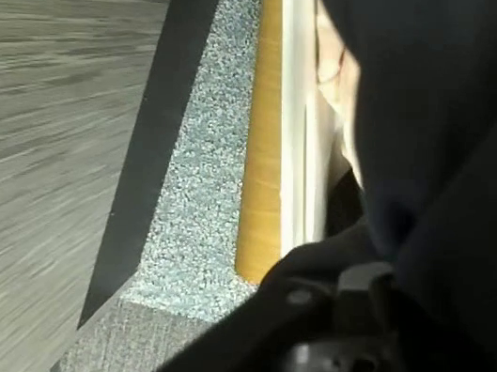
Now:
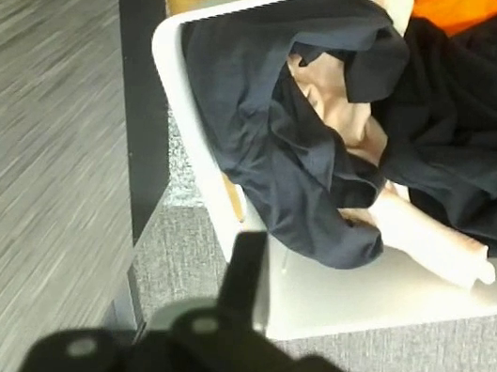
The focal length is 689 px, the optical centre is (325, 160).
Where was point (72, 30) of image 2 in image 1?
[109, 30]
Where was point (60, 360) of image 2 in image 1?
on the gripper
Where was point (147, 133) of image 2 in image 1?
[135, 201]
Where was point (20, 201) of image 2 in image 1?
out of view
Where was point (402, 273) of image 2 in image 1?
out of view
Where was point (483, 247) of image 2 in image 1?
out of view
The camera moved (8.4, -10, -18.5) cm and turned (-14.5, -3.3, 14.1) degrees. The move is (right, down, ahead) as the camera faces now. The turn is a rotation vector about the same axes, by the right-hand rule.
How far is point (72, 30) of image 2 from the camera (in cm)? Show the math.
In image 1: (109, 30)
Lens distortion: small
Corrected for the turn = (109, 30) rotated by (14.5, 3.3, -14.1) degrees = (89, -100)
Parallax in y = -100 − 30 = -130 px
Pixels from centre = -100 − 160 = -260 px
Depth = (focal length × move down − pixels from centre × move ahead) ÷ parallax = (689 × (-10) − (-260) × (-18.5)) ÷ (-130) = (-6890 − 4810) ÷ (-130) = -11700 ÷ (-130) = 90.0 cm
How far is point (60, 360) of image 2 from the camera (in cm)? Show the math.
In image 1: it moves with the camera, so can't triangulate
Depth ≈ 10.2 cm
